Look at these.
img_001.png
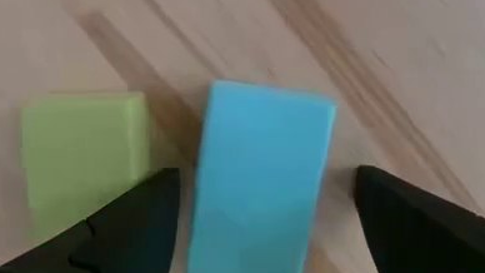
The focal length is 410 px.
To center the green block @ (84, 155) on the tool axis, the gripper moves 4.8 cm left and 1.1 cm up.
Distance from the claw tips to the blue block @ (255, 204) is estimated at 1.3 cm.
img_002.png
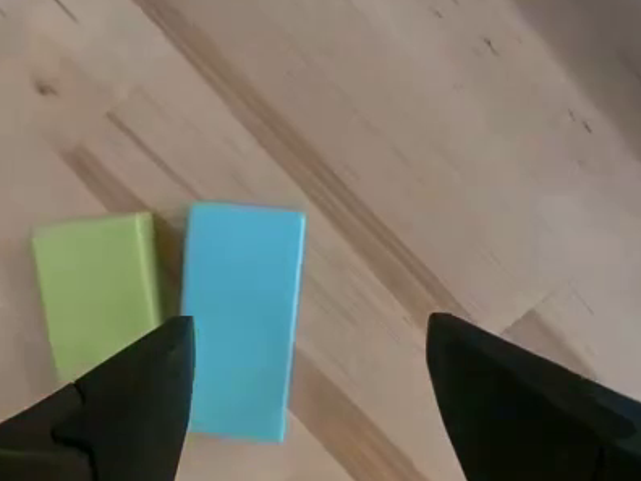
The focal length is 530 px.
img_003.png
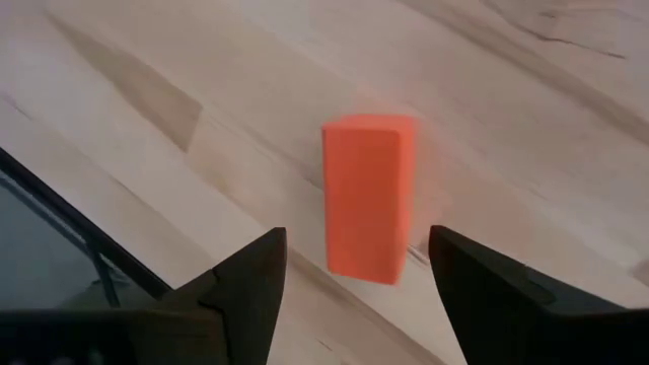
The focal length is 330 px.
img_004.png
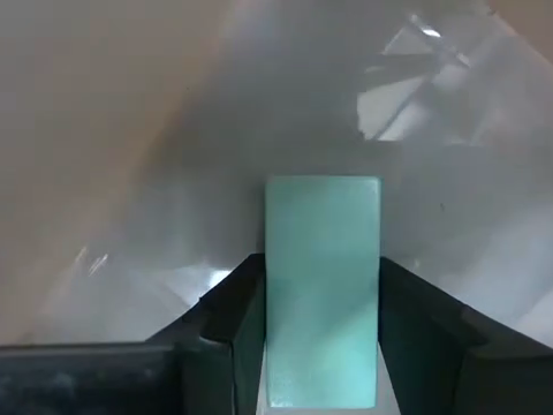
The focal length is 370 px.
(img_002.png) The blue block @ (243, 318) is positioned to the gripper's left.
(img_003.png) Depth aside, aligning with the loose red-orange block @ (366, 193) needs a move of 0.2 cm right and 1.1 cm up.
